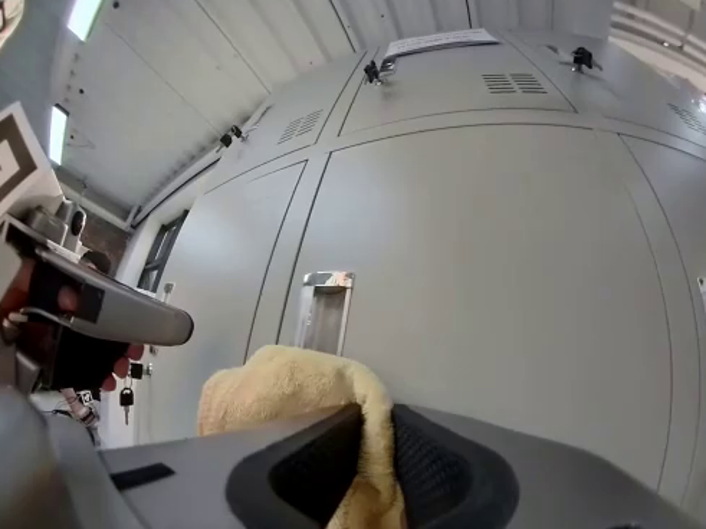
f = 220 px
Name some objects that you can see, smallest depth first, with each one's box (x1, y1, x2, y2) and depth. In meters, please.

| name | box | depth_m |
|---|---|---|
| gray metal cabinet | [282, 125, 671, 489] | 0.113 |
| gray metal cabinet | [135, 162, 303, 443] | 0.211 |
| gray metal cabinet | [208, 53, 364, 188] | 0.289 |

